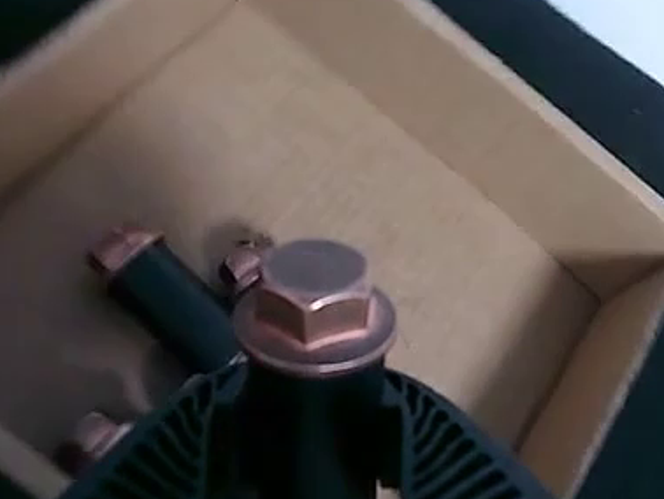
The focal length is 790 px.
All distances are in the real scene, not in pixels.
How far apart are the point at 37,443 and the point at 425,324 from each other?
0.11 meters

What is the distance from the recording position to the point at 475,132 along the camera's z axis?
0.23m

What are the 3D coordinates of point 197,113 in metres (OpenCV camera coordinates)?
(-0.039, -0.040, 0.235)

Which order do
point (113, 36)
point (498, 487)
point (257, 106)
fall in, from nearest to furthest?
1. point (498, 487)
2. point (113, 36)
3. point (257, 106)

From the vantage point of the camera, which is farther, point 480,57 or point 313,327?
point 480,57

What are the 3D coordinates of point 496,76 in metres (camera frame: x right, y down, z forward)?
(0.046, -0.049, 0.221)

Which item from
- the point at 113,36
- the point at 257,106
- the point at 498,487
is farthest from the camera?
the point at 257,106

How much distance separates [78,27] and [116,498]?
135mm

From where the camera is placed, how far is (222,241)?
221mm

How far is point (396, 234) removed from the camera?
0.775ft

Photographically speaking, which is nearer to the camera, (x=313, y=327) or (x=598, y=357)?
(x=313, y=327)

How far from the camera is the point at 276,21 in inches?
9.89

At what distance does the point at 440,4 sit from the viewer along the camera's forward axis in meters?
0.28

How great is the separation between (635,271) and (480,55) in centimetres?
7.9

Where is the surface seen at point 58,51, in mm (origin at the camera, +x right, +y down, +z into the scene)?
(-66, -48, 196)

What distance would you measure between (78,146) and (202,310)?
0.198ft

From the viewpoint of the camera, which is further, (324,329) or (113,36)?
(113,36)

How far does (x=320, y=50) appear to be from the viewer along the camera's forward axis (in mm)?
249

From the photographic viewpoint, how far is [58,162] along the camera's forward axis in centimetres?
21.6

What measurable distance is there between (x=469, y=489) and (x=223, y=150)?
0.508ft

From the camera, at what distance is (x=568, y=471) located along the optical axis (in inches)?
7.56

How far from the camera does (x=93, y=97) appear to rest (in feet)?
0.72

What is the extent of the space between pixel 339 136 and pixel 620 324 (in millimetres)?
101
